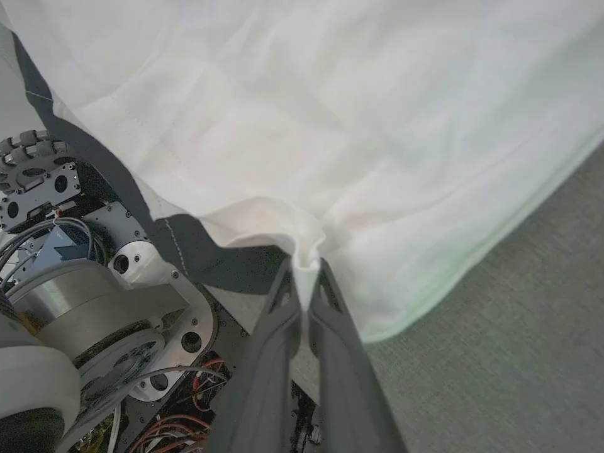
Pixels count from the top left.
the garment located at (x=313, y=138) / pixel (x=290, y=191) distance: 3.0 centimetres.
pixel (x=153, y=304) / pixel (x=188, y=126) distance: 28.7 centimetres.
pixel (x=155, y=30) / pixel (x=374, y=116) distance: 15.1 centimetres.
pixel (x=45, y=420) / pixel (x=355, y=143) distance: 26.4 centimetres.
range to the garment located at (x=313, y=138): 15.9 centimetres.
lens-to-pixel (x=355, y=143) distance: 15.1 centimetres.
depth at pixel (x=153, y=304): 38.8 centimetres.
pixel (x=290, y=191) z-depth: 15.8 centimetres.
